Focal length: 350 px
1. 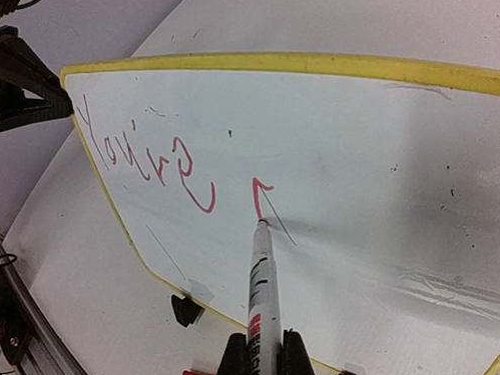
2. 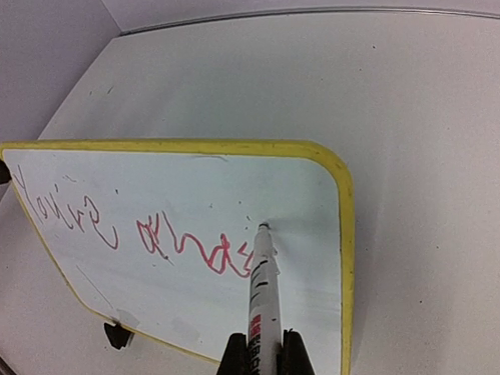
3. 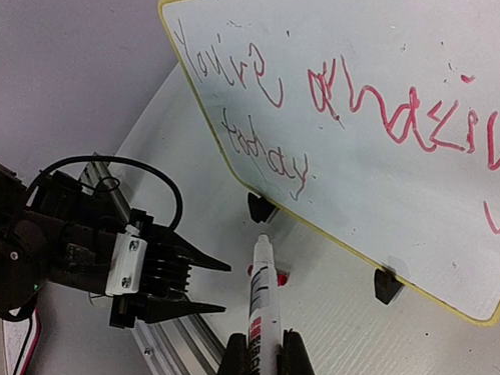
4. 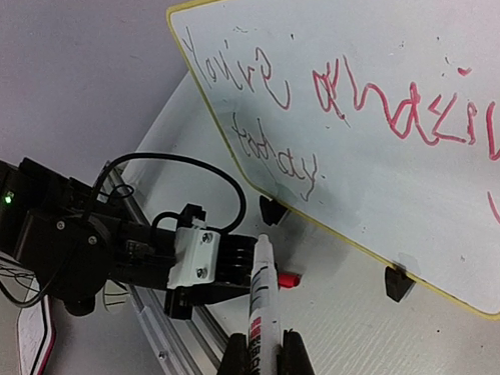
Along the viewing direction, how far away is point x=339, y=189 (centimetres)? 23.2 cm
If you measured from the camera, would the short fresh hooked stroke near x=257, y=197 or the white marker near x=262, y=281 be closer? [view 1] The white marker
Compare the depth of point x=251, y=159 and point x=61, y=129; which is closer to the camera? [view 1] Point x=251, y=159
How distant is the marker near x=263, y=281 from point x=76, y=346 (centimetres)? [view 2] 36.2 cm
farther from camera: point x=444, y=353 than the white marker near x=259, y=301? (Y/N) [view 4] Y
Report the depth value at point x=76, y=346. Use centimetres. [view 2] 35.7 cm
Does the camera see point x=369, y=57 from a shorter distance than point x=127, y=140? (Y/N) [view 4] Y
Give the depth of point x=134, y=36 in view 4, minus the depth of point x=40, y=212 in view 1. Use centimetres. 11.9 cm
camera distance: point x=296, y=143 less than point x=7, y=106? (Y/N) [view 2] Y
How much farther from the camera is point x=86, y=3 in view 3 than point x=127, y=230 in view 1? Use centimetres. 25.2 cm
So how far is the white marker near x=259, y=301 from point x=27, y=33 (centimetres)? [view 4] 67.8 cm
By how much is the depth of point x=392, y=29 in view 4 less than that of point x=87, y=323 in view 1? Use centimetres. 24.2 cm
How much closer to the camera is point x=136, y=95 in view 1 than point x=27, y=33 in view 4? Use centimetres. 35.0 cm
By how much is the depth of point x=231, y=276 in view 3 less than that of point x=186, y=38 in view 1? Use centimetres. 22.2 cm
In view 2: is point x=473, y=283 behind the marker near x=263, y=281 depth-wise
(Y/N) Y
